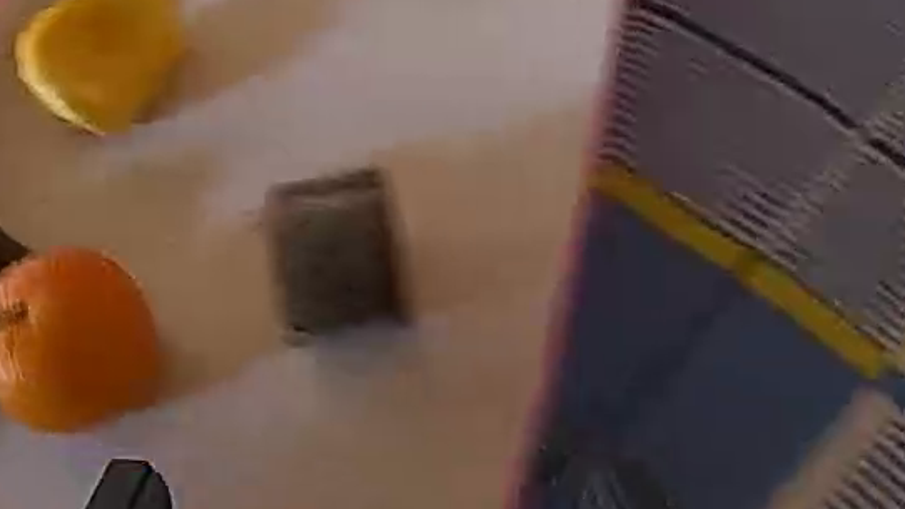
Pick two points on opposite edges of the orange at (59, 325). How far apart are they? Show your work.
Physical size ~ 3.7 cm
Endpoints: (36, 255), (93, 424)
Size in the image = sqrt((93 - 36)**2 + (424 - 255)**2) = 178 px
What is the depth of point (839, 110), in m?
0.220
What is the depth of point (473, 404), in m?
0.199
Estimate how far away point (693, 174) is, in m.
0.220
